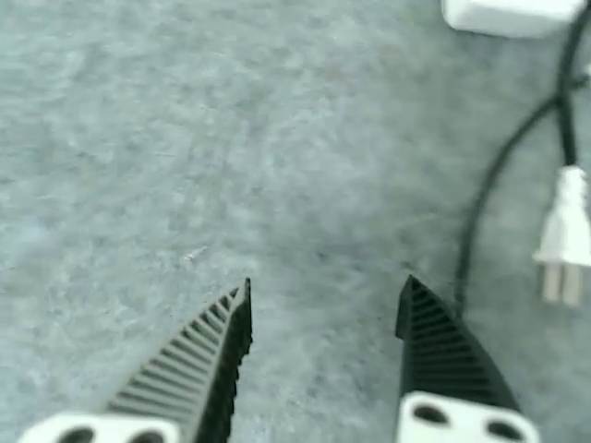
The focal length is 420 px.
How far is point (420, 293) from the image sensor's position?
0.372ft

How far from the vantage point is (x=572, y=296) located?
6.84 inches

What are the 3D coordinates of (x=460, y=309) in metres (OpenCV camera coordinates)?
(0.068, 0.037, 0.172)

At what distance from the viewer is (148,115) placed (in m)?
0.18

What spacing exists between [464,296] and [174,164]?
0.433 ft

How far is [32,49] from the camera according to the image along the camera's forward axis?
0.581 feet

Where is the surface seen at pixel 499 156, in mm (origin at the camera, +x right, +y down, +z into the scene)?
(87, -27, 178)

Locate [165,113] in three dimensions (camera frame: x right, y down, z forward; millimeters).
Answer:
(-54, -45, 176)

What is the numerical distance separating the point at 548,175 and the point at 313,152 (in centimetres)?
10.0

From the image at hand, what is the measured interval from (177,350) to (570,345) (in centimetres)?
16.3

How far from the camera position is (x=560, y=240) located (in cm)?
17.3

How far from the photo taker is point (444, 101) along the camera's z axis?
17.9 cm

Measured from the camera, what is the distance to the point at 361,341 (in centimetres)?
17.0

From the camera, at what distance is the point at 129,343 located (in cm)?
16.8

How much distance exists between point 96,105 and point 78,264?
6.6 centimetres

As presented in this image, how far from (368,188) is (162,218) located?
86 mm

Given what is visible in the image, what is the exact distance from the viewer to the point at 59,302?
6.66 inches

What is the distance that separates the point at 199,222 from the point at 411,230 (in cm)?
8.8
